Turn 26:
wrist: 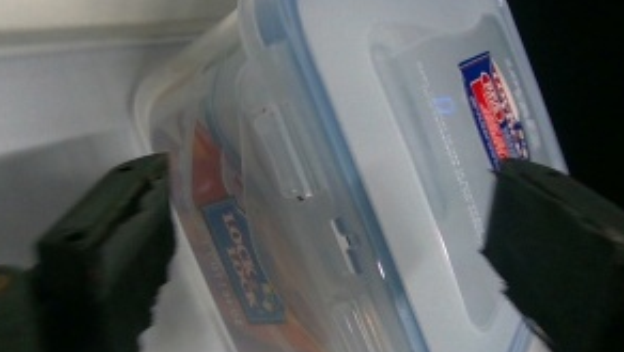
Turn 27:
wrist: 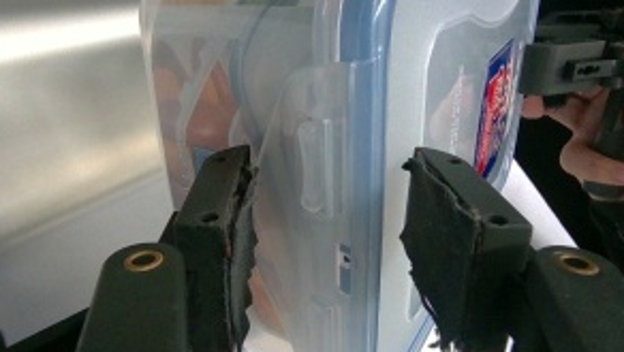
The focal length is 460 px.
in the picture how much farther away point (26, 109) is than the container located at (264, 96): 0.064 metres
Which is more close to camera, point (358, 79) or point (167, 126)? point (358, 79)
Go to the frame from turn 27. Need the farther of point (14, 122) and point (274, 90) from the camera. point (14, 122)
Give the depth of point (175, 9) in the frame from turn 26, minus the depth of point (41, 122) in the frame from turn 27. -0.024 metres
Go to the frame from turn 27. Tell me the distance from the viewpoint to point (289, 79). 0.094 metres
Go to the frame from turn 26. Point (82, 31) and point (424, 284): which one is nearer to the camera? point (424, 284)
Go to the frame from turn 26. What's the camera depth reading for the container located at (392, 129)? 0.099 metres
